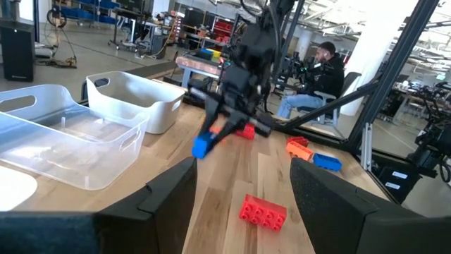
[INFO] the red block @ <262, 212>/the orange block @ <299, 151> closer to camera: red block
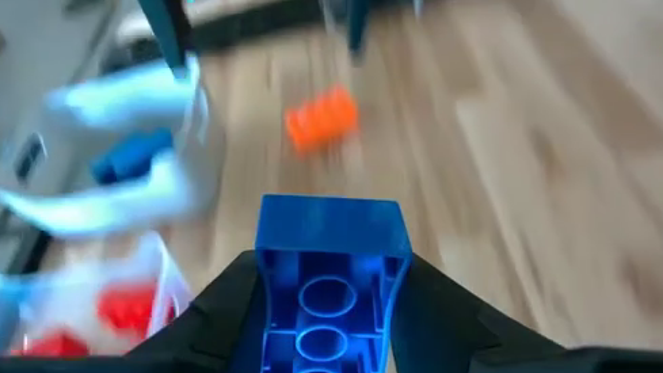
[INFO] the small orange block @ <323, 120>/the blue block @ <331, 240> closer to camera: blue block
